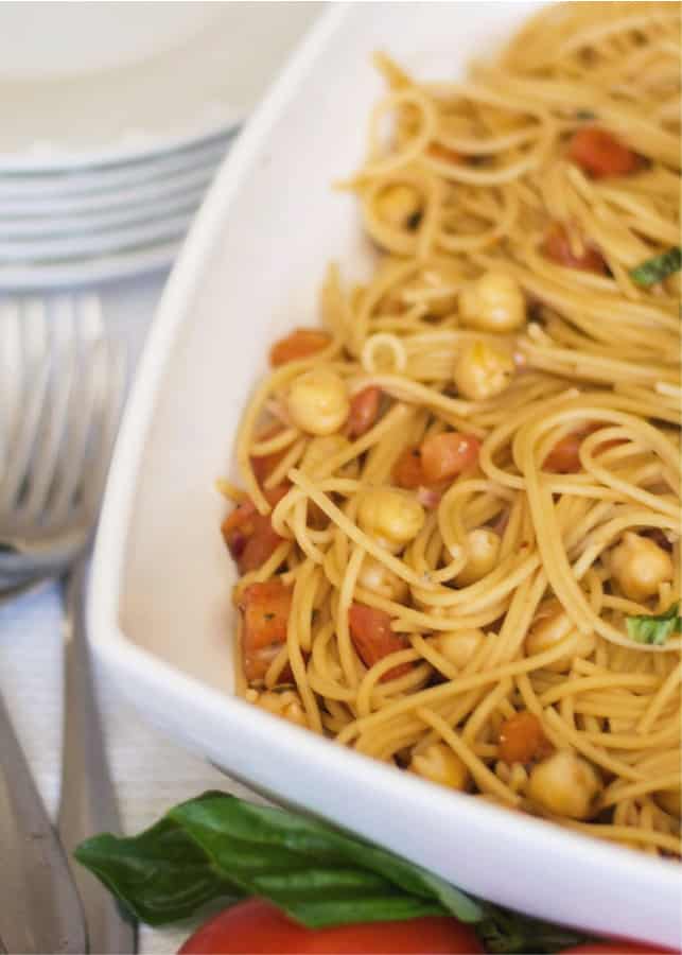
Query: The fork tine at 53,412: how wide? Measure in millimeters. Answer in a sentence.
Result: That'd be about 4 millimetres.
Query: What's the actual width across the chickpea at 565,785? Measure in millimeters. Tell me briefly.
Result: Just about 11 millimetres.
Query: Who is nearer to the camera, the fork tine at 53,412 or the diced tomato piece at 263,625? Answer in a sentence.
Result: The diced tomato piece is nearer the lens.
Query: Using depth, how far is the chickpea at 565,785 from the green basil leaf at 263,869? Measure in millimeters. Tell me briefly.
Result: Roughly 48 millimetres in a straight line.
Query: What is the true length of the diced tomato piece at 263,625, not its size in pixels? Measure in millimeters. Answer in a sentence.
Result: I'd say 17 millimetres.
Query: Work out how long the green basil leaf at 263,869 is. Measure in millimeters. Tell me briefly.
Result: Maybe 61 millimetres.
